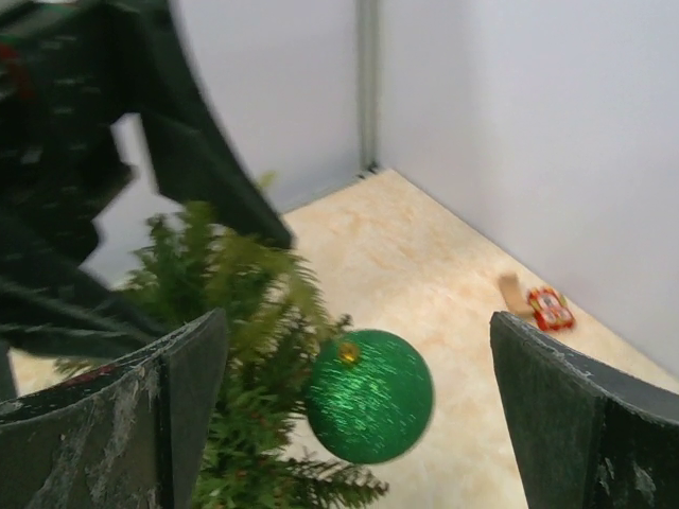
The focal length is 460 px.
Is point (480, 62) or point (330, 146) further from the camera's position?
point (330, 146)

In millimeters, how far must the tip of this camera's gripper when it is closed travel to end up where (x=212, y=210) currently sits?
111

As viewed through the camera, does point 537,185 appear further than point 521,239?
No

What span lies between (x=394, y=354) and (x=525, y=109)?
19.26 inches

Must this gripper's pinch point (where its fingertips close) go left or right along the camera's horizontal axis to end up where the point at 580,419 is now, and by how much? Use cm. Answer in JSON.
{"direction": "right", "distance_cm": 4.0}

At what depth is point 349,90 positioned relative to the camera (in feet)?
2.83

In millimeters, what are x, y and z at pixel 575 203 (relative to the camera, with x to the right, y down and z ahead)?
(324, -70, 606)

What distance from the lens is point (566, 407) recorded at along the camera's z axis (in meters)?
0.09

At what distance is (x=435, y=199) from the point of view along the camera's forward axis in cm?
86.1

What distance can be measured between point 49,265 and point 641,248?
620 millimetres

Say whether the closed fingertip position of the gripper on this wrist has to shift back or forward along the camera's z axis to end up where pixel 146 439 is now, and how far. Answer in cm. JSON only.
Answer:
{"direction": "back", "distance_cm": 5.3}

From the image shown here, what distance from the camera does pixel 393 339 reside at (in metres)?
0.28

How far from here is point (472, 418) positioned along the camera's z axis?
1.818ft

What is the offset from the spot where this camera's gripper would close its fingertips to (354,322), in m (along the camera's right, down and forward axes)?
(0.017, 0.078, 0.519)

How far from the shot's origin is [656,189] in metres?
0.51

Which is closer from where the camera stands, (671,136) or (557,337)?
(671,136)

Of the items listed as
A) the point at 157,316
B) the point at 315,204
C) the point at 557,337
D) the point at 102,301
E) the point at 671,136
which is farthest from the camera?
the point at 315,204

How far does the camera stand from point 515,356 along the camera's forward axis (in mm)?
120

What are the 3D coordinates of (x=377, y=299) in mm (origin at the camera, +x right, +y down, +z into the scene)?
(58, 69, 696)

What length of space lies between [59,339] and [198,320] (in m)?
0.08

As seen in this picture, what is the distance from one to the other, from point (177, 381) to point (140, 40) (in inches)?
5.04

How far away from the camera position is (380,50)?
0.82 meters

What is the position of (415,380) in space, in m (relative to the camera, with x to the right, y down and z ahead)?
(0.043, 0.071, 0.256)

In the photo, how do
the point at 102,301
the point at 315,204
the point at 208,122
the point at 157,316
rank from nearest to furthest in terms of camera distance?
the point at 102,301
the point at 208,122
the point at 157,316
the point at 315,204

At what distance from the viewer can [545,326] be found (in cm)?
63.0

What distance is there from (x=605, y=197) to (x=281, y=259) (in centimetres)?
50.6

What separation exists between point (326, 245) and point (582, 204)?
401mm
